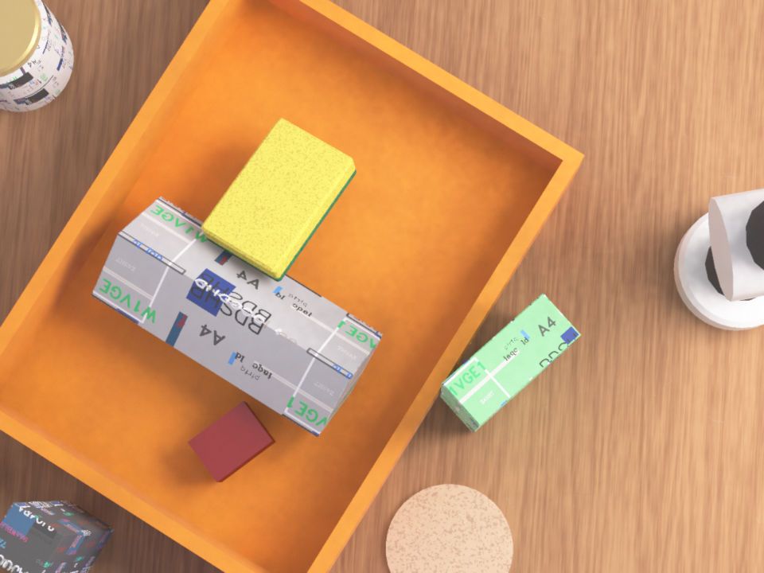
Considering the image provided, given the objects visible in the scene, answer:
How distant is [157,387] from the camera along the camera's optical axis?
1462mm

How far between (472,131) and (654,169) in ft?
0.48

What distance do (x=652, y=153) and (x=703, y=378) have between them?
7.07 inches

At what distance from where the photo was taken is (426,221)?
1470 millimetres

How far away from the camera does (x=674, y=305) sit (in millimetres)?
1461

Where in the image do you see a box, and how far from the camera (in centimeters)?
[508,363], 126.9 centimeters

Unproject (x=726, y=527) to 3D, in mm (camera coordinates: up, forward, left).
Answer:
(-184, 1443, -263)

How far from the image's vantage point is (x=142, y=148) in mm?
1433

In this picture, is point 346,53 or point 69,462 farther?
point 346,53

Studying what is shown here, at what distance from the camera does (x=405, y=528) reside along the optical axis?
1445 millimetres

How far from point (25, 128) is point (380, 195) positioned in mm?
286

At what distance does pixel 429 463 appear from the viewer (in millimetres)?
1454

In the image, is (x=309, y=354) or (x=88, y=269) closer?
(x=309, y=354)

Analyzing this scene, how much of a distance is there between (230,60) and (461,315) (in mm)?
272

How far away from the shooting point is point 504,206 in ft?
4.82

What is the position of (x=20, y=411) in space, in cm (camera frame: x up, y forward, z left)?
(-9.7, 146.3, 28.0)

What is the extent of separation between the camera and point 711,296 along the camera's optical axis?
4.680 feet

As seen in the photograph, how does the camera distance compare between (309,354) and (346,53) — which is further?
(346,53)
